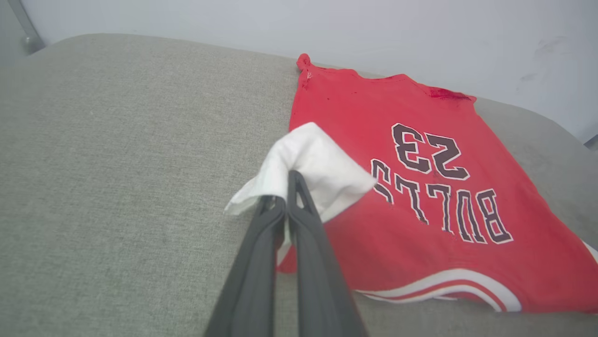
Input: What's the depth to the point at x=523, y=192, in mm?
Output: 276 millimeters
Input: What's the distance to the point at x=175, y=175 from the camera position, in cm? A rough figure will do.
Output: 21 centimeters
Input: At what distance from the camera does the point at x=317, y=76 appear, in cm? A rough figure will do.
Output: 37 centimeters
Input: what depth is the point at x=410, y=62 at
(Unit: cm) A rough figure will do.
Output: 63 centimeters
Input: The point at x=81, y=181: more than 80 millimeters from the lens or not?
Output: Yes
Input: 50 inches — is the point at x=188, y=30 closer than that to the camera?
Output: Yes
